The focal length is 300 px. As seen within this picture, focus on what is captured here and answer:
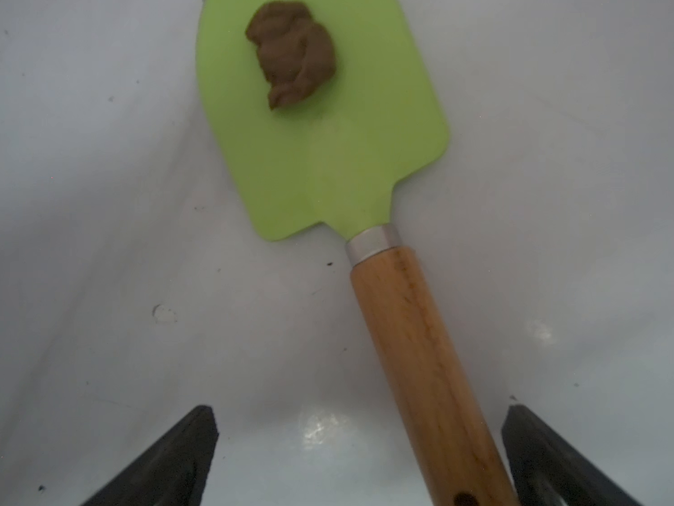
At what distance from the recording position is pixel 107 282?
0.416 feet

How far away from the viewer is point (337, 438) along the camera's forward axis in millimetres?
114

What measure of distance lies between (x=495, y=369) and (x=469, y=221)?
0.050 metres

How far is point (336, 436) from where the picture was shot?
11.4 cm

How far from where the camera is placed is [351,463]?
11.4 cm

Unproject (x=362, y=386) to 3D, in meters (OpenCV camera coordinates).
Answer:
(0.010, 0.046, 0.111)

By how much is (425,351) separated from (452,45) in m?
0.093

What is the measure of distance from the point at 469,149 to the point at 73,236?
153mm

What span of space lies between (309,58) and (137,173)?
7.6 cm

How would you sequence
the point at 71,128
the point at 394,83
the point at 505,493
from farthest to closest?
the point at 71,128, the point at 394,83, the point at 505,493

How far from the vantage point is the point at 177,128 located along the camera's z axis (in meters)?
0.117

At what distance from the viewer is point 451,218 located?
10.2 centimetres

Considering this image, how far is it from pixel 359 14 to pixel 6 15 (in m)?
0.136

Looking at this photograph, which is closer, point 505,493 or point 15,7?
point 505,493

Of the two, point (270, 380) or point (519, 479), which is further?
point (270, 380)

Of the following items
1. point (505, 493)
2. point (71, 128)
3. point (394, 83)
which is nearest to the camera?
point (505, 493)

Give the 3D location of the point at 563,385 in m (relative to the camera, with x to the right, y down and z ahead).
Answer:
(0.078, 0.043, 0.099)

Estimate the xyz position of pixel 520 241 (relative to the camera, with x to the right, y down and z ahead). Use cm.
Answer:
(6.3, -0.4, 9.8)

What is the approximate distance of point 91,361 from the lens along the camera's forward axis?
13.1 cm

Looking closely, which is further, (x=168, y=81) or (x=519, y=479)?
(x=168, y=81)

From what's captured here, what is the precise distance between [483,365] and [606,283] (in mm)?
48

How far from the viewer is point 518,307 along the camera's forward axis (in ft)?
0.327

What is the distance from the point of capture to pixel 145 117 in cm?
11.9
